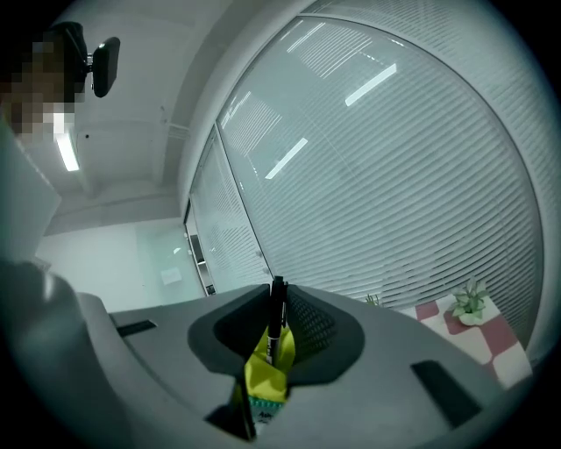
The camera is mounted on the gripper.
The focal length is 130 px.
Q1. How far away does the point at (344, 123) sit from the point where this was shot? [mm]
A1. 357mm, roughly.

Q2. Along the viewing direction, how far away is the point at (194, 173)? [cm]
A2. Its depth is about 134.6cm.

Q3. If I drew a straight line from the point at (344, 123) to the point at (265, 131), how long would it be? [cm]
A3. I get 39.6cm.

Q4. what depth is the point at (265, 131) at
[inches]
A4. The depth is 23.3in.

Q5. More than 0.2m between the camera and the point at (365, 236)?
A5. Yes.

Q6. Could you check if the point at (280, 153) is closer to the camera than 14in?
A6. No.

